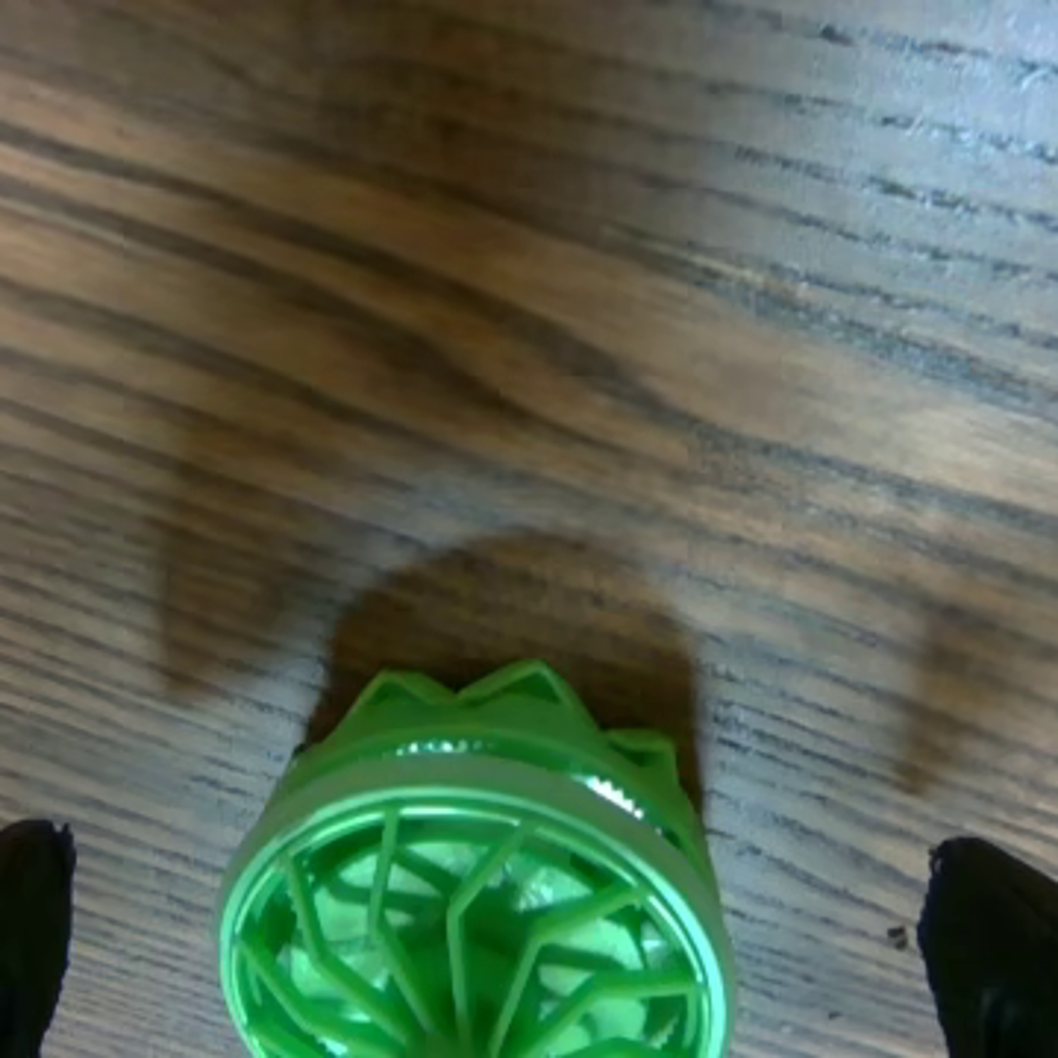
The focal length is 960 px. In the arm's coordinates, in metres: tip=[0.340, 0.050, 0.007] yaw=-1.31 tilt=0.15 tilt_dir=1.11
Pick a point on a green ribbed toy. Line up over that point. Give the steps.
Green ribbed toy: at (471, 915)
Where the gripper would land: (494, 869)
Gap right in the picture: about -0.002 m
Gap up in the picture: about 0.001 m
Picture right, in the arm's axes = (cos(yaw), sin(yaw)) = (cos(-1.31), sin(-1.31)) = (0.258, -0.966)
Picture up, in the arm's axes = (-sin(yaw), cos(yaw)) = (0.966, 0.258)
Move = gap right * picture right + gap up * picture up = -0.002 * (0.258, -0.966) + 0.001 * (0.966, 0.258) = (0.000, 0.002) m
New position = tip + move = (0.340, 0.050) + (0.000, 0.002) = (0.340, 0.052) m
Distance to move = sqrt(0.000^2 + 0.002^2) = 0.002 m
Lined up before the move (within 0.02 m)? 0.002 < 0.02, so yes
